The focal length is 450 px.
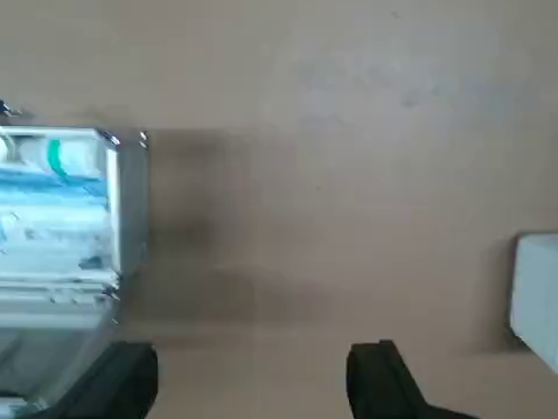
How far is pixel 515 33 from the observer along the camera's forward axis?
528 mm

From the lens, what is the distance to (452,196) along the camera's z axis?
22.32 inches

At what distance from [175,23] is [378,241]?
35.8 cm

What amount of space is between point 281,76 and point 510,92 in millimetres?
278

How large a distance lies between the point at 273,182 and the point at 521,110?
0.316 meters

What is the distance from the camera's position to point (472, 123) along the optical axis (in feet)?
1.800

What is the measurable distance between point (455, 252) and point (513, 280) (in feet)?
0.295

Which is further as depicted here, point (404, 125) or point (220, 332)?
point (220, 332)

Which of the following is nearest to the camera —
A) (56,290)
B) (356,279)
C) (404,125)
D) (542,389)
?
(56,290)

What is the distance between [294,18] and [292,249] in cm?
27.7

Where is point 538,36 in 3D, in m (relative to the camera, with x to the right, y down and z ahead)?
(0.309, -0.205, 0.529)

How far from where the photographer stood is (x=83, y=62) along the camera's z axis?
0.524m

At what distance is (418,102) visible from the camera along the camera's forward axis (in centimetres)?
54.2

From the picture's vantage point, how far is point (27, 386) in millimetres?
357

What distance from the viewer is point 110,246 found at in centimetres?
45.3

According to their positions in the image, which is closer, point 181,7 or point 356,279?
point 181,7

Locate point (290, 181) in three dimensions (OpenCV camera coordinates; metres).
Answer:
(0.014, -0.035, 0.558)

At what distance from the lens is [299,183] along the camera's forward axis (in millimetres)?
559

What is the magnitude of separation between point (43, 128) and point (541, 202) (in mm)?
581

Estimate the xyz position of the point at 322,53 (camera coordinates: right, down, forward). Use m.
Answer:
(0.051, -0.183, 0.528)

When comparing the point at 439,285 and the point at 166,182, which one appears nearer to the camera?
the point at 166,182

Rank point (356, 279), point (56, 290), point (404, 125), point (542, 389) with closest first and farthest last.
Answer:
point (56, 290), point (404, 125), point (356, 279), point (542, 389)

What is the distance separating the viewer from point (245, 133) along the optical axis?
545 mm
